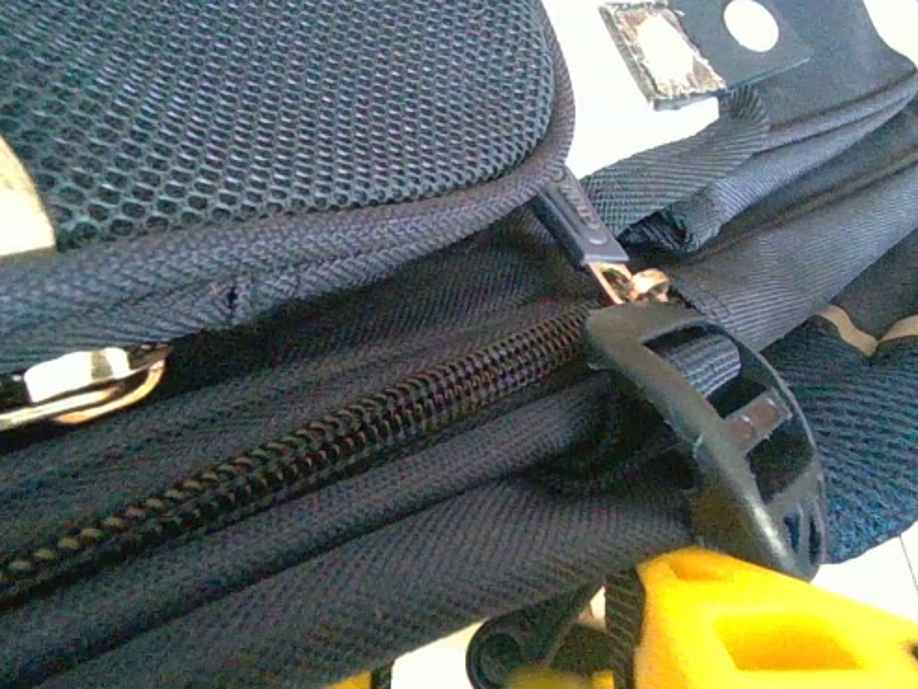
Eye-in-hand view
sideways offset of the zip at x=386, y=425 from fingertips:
left: 0.013 m
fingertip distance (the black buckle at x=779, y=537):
0.034 m
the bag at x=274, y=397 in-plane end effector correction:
left: 0.024 m, up: 0.029 m
